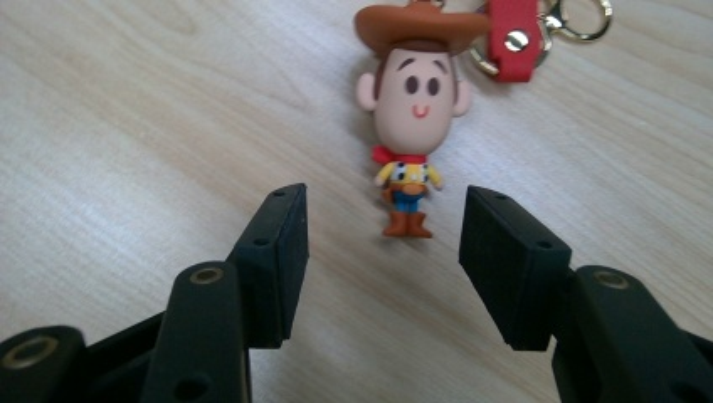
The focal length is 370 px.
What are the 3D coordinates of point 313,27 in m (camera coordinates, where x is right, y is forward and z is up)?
(-0.015, 0.130, 0.062)

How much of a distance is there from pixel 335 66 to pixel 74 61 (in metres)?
0.088

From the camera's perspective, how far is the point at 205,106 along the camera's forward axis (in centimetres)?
12.5

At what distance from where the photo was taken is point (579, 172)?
13.2 centimetres

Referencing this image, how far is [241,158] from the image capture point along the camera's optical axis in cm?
12.3

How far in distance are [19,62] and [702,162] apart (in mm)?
244

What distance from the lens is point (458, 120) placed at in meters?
0.131

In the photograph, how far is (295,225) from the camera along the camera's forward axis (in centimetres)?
8.7

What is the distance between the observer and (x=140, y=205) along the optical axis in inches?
4.69

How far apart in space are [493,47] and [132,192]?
0.130 m

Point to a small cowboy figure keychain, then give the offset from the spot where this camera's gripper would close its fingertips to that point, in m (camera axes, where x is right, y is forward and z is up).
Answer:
(411, 101), offset (0.007, -0.006, 0.036)

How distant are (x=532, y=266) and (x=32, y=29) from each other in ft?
0.553

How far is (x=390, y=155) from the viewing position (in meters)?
0.117

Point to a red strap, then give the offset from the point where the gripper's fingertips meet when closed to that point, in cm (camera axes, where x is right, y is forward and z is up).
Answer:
[512,32], offset (4.5, 1.2, 6.4)

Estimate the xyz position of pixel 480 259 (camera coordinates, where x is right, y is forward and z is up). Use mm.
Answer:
(31, 92, -15)

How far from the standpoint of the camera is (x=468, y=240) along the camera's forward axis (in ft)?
0.328
